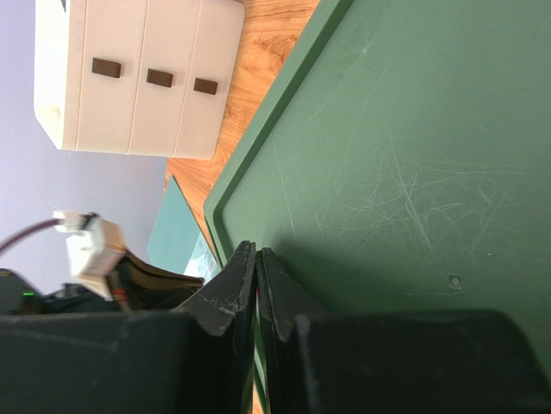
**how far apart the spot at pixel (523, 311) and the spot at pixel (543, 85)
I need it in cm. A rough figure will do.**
Looks like 6 centimetres.

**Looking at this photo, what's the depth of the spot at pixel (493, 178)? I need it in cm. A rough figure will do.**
The spot at pixel (493, 178) sits about 11 centimetres away.

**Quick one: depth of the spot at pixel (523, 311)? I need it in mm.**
Roughly 106 millimetres from the viewpoint.

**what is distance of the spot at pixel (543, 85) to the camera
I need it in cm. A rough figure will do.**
10 centimetres, roughly.

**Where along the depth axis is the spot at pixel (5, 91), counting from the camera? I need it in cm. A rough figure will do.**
Close to 71 centimetres.

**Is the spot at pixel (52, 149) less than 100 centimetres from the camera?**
yes

